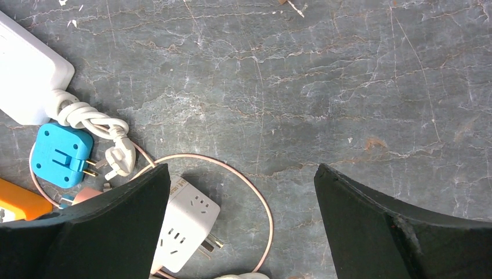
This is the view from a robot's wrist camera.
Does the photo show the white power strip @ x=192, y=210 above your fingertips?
No.
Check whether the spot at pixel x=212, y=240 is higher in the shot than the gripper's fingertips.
No.
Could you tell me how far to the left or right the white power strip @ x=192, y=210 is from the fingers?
Left 1.7 inches.
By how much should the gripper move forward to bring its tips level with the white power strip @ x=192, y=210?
Approx. 0.3 inches.
